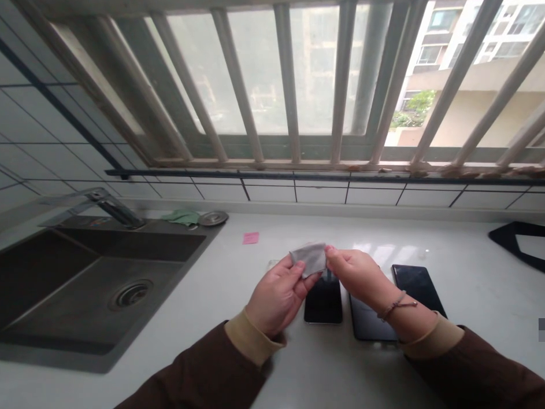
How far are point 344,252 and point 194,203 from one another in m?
0.542

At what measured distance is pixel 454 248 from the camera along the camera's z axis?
0.381 meters

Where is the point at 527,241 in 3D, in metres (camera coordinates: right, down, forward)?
(0.625, 0.123, 0.339)

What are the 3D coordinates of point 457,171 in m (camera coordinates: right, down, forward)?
(0.444, -0.105, 0.366)

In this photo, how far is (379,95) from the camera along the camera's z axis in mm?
400

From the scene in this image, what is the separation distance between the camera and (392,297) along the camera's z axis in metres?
0.227

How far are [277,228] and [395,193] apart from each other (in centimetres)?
39.3

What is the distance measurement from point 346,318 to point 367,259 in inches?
6.33

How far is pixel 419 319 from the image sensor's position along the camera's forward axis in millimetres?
203

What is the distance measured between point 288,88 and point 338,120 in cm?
12.5

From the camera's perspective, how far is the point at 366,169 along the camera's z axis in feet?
1.395

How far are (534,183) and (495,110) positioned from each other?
0.928 ft

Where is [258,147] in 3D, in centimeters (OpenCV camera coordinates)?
(-3.3, -19.3, 49.0)

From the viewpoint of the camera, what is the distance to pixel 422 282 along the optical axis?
328 millimetres

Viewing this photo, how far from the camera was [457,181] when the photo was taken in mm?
383

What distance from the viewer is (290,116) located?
0.388 metres

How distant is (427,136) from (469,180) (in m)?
0.196

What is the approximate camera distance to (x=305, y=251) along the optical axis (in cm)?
31.5
